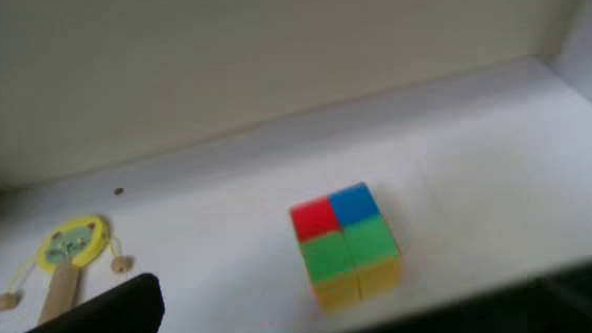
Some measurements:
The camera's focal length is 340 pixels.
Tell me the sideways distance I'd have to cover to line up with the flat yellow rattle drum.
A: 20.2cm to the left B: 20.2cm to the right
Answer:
A
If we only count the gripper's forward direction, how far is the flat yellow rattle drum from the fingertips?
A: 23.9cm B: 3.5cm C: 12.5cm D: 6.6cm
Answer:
C
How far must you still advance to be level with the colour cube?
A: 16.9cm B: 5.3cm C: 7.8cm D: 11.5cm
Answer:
C
